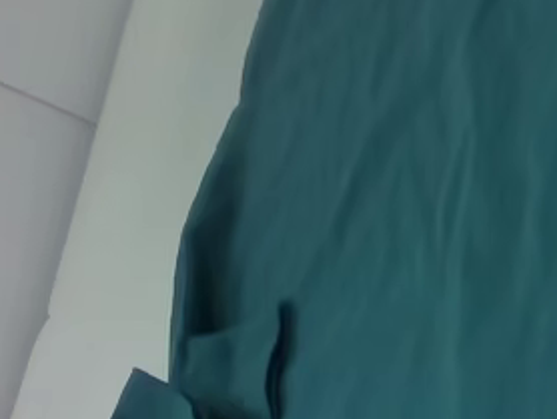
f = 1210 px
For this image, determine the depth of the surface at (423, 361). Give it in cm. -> roughly 49.0cm
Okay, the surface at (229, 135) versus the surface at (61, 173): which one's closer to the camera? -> the surface at (229, 135)
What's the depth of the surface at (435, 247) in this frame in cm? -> roughly 51.2cm
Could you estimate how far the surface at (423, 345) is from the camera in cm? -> roughly 49.4cm
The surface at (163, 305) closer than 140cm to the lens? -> yes
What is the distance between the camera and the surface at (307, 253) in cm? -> roughly 62.0cm
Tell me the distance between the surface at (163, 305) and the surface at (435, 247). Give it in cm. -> roughly 30.5cm
